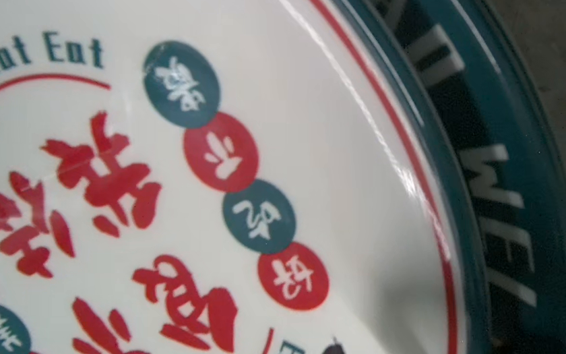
### From where this photo was taken, how far away is the surface at [363, 67]? I need it in millimeters. Format: JSON
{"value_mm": 77}

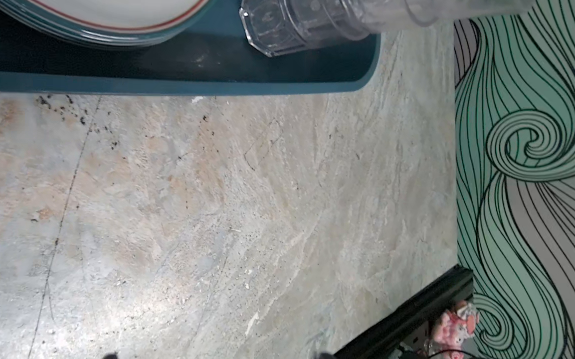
### From where this photo was taken, how far away is the surface at [413, 118]? I need it in millimeters. Format: JSON
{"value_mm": 550}

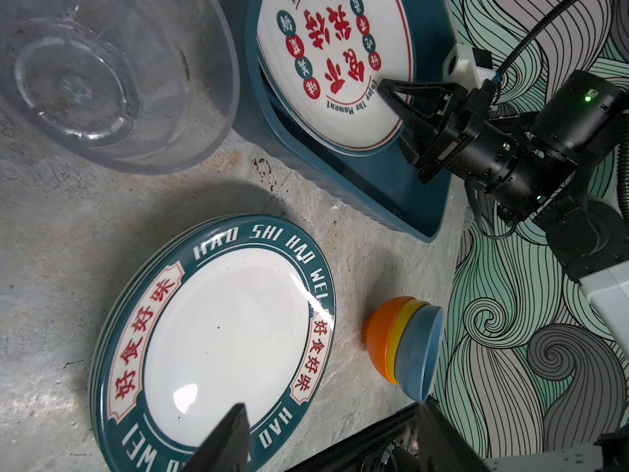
### From where this photo was taken, how far away is the surface at [534, 404]? I need it in millimeters. Format: JSON
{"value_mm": 628}

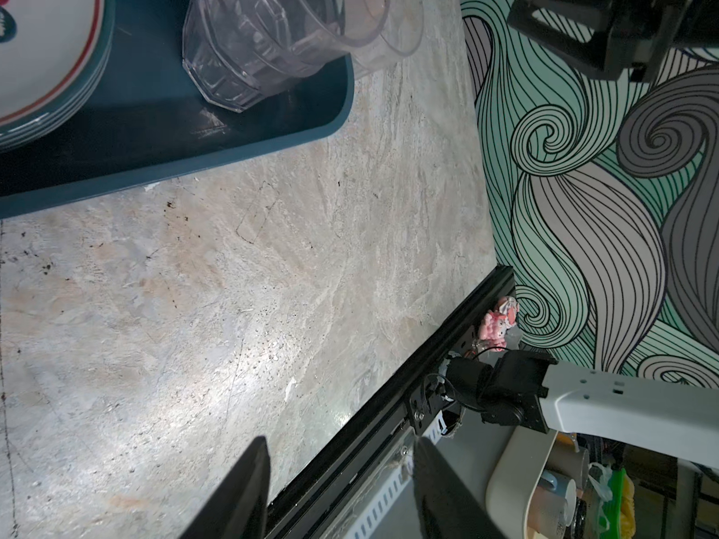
### From where this photo was taken, how far away is the surface at [578, 282]? I need it in millimeters. Format: JSON
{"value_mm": 617}

